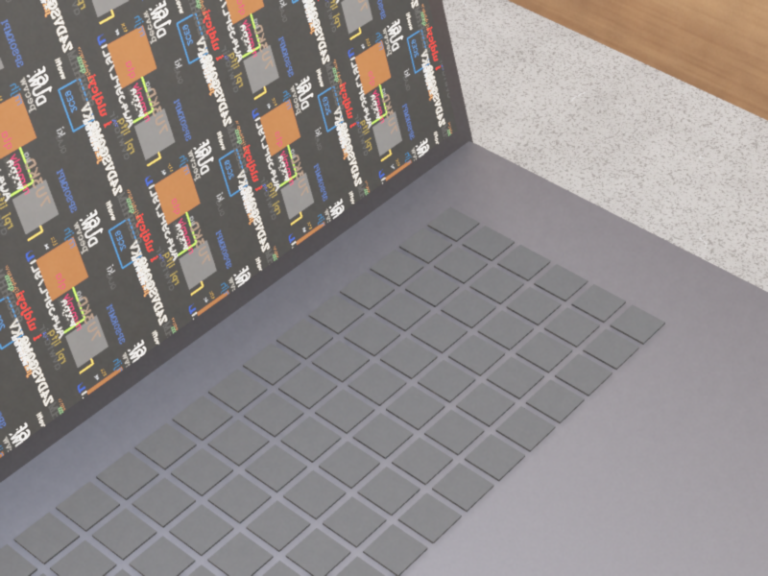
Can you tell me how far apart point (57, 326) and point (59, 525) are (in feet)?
0.237

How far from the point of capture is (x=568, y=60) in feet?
2.597

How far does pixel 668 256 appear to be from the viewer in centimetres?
66.1

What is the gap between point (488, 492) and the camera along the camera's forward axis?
1.847 ft

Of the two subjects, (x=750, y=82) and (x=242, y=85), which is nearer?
(x=242, y=85)

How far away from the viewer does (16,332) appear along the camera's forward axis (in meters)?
0.554

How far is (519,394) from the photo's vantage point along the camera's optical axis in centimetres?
59.8

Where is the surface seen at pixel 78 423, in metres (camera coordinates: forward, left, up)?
(0.583, 0.114, -0.051)

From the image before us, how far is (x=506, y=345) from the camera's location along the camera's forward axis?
0.618 metres

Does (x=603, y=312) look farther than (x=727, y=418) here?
Yes

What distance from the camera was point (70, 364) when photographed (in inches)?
22.63

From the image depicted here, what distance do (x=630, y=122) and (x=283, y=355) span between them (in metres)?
0.237

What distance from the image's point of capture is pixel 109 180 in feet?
1.876

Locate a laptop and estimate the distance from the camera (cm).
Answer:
(340, 319), 62.8 cm

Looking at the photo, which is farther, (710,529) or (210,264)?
(210,264)

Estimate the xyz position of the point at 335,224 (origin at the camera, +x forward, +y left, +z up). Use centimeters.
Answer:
(66.5, 2.1, 2.7)

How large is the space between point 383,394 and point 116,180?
0.423 feet

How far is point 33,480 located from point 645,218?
297mm
